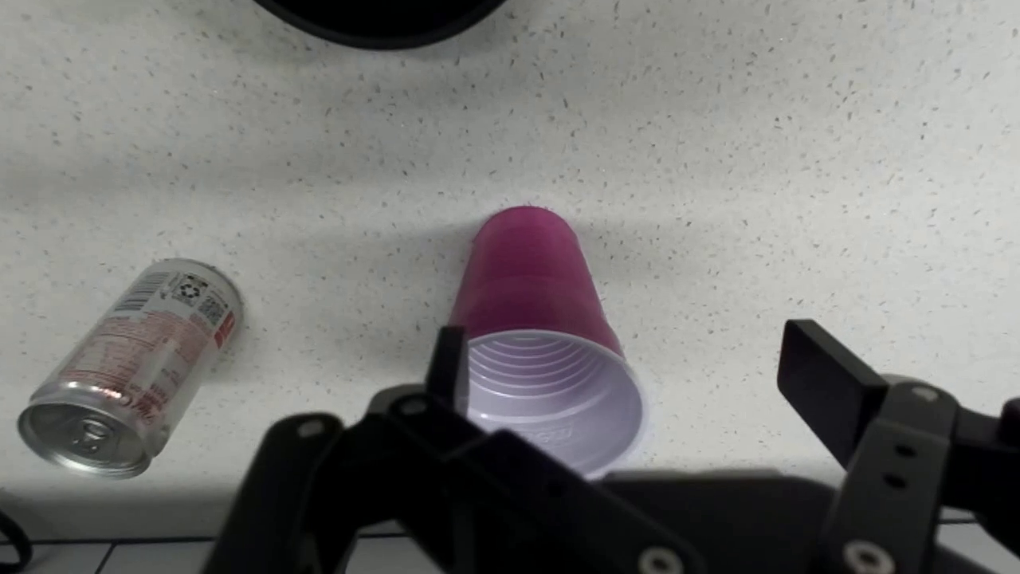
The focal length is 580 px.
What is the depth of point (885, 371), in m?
0.374
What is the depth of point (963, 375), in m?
0.377
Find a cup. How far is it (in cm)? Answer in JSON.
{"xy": [531, 276], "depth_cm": 23.7}
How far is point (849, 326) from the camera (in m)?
0.352
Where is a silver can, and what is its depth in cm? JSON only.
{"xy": [131, 366], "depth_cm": 26.1}
